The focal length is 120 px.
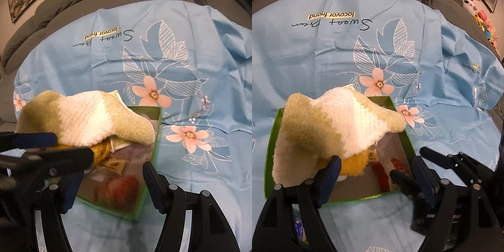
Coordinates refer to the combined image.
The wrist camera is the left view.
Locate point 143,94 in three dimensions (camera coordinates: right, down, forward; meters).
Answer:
(0.040, -0.070, 0.260)

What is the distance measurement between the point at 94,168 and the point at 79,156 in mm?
142

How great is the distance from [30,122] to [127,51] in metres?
0.232

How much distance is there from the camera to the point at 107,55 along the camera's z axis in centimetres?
24.6

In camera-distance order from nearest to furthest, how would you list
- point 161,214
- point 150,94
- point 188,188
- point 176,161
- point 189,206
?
point 189,206
point 161,214
point 188,188
point 176,161
point 150,94

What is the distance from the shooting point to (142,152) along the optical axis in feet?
0.611

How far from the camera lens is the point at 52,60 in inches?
11.47

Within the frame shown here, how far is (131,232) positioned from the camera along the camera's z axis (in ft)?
0.401

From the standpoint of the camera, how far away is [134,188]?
14.8 centimetres

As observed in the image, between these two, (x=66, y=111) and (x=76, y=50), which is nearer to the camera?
(x=66, y=111)

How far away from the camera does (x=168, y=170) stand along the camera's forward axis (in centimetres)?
19.4

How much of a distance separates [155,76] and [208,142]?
0.614 feet

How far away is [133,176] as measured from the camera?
0.170m

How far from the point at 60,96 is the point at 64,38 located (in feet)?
0.840

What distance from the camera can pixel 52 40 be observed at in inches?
10.58

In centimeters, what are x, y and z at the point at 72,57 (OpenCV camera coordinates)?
(-14.2, -19.4, 27.1)

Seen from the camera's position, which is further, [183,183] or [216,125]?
[216,125]
